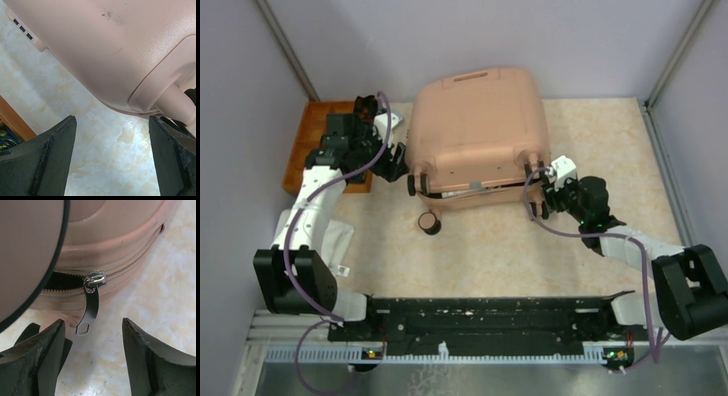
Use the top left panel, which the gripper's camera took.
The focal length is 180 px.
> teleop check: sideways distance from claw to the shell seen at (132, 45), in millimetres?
right 15 mm
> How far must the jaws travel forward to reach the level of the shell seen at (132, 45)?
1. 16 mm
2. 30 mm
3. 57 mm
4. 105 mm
2. 30 mm
